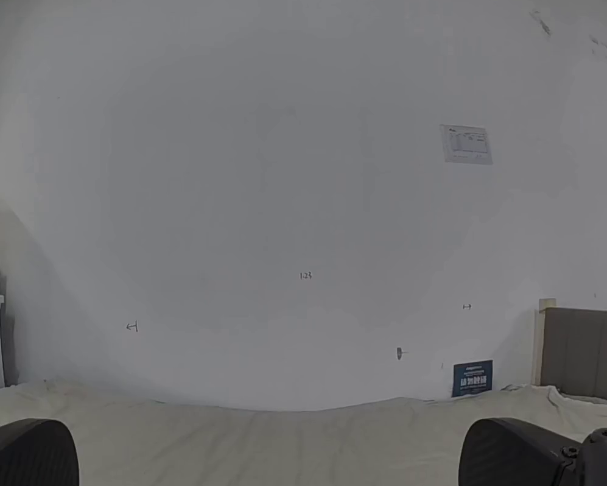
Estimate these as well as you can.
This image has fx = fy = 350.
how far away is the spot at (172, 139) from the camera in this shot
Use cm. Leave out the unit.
124
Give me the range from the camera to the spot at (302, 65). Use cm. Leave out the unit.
129
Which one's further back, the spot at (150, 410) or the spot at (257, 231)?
spot at (257, 231)
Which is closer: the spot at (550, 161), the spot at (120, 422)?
spot at (120, 422)
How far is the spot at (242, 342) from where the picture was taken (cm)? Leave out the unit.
115
